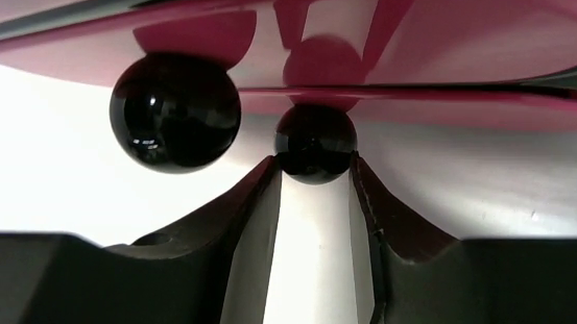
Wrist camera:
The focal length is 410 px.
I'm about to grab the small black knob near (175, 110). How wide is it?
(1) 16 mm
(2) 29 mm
(2) 29 mm
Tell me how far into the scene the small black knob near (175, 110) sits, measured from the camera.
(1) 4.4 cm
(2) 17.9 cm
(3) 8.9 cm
(3) 8.9 cm
